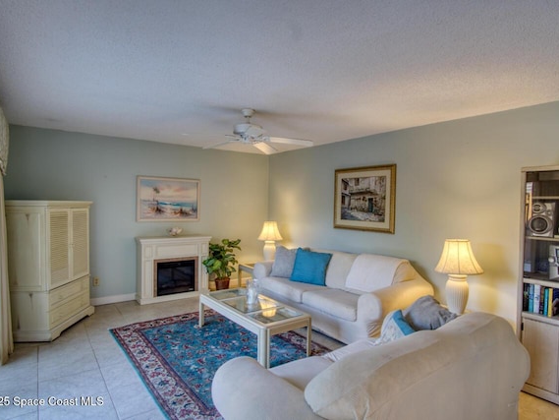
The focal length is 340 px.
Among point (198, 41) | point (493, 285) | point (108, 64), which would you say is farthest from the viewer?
point (493, 285)

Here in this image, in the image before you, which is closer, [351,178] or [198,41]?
[198,41]

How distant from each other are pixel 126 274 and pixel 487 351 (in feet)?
15.6

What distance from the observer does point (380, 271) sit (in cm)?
377

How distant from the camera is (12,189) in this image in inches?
169

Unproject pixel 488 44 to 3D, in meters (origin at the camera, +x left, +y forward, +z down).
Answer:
(-1.19, 1.89, -0.94)

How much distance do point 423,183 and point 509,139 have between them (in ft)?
3.09

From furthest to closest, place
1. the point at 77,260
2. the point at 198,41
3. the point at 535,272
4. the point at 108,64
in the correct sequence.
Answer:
the point at 77,260, the point at 535,272, the point at 108,64, the point at 198,41

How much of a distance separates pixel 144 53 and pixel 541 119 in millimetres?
3262

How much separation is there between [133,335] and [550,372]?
3.89m

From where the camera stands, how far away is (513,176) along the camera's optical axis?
311cm

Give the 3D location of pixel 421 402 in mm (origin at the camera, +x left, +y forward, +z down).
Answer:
(-586, 1374, 790)

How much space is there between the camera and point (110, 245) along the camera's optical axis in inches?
195

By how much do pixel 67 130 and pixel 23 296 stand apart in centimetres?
219

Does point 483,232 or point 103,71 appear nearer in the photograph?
point 103,71

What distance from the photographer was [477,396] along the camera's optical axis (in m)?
1.65

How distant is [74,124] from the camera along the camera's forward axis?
419 centimetres

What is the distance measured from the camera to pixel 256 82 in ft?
8.43

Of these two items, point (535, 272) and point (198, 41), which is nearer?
point (198, 41)

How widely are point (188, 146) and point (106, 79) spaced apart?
9.58 ft

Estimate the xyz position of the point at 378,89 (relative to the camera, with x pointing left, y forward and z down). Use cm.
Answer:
(-79, 265, -96)

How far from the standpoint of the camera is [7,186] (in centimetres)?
426

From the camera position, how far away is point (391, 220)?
4.17 metres
